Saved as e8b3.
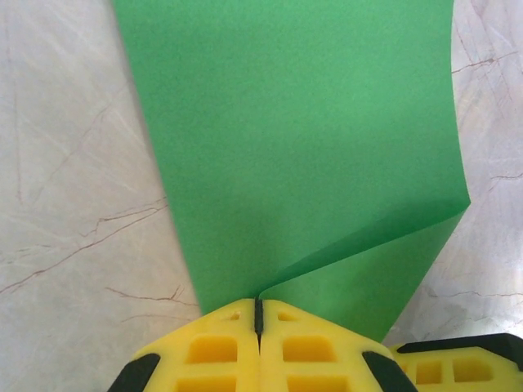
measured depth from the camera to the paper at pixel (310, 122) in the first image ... 0.088 metres
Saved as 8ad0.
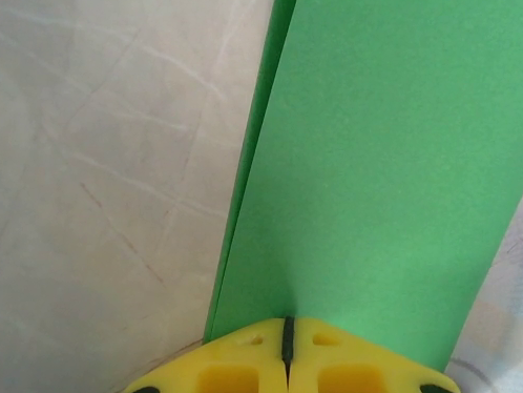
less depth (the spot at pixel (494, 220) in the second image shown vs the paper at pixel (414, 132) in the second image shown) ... the paper at pixel (414, 132) in the second image shown
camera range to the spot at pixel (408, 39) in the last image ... 0.089 metres
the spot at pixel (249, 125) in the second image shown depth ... 0.079 metres
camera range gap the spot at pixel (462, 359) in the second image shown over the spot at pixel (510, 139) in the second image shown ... 0.025 metres
